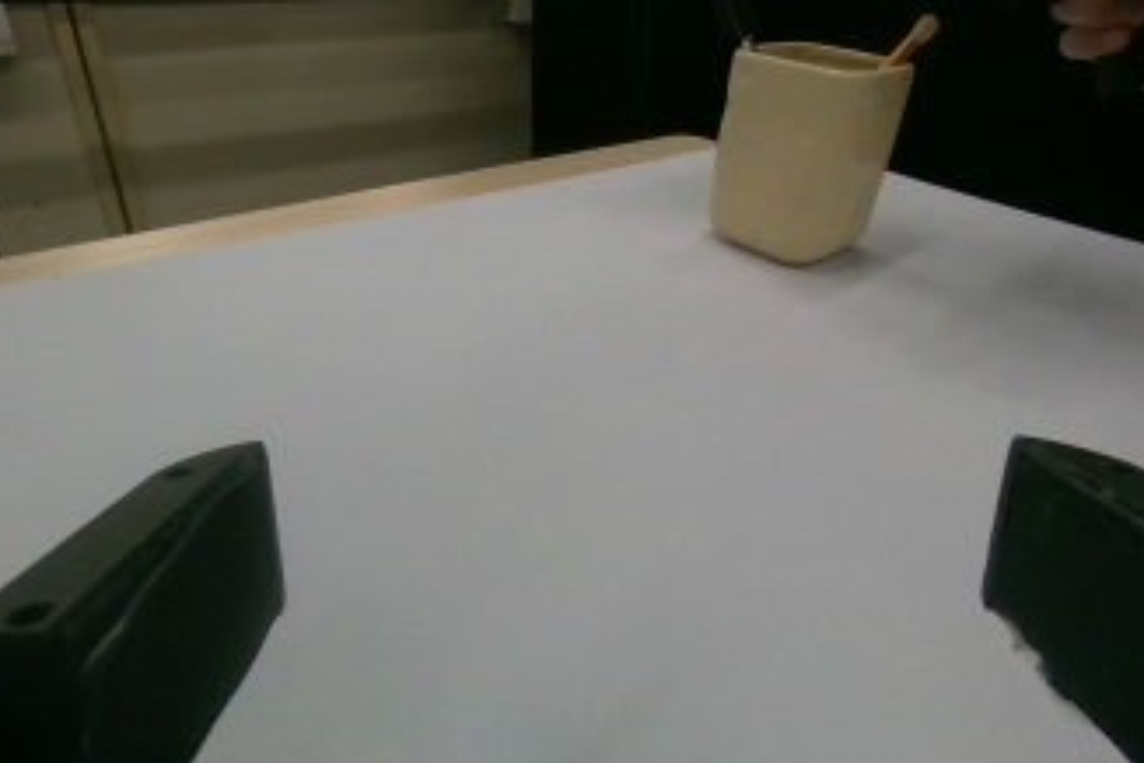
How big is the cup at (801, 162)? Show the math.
Actual size ≈ 13.8 cm
Endpoints: (780, 261), (828, 46)
Size in the image = √((828 - 780)² + (261 - 46)²) = 220 px
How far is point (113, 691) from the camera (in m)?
0.061
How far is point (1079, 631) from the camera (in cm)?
7.8
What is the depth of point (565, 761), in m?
0.187
